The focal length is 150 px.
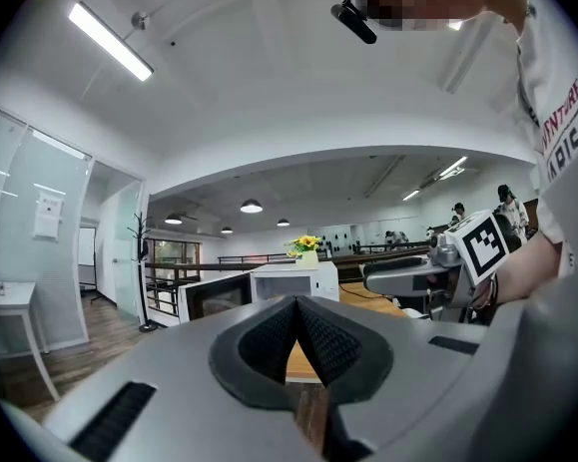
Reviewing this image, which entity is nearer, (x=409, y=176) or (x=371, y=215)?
(x=409, y=176)

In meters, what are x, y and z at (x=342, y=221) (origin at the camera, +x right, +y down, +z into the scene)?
(2.178, -0.395, 5.862)

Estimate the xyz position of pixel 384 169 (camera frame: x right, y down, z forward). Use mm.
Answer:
(2972, -1914, 3959)

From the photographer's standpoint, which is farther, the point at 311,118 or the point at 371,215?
the point at 371,215

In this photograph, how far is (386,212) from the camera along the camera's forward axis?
5.424 m

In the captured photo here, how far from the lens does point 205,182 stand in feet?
6.311

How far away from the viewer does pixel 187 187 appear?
198.1cm

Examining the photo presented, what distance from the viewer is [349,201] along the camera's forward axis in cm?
586.3

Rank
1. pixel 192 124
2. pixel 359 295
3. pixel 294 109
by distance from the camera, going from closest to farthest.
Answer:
pixel 359 295, pixel 294 109, pixel 192 124

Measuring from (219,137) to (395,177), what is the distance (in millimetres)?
5073

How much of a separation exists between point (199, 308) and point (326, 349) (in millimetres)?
547

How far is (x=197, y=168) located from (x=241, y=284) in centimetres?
192.8

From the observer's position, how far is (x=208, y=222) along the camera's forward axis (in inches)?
204.90

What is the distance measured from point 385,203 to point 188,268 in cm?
667.6

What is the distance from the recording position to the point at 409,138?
126.2 centimetres

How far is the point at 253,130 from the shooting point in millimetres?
1708

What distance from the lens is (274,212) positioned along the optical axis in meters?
6.371
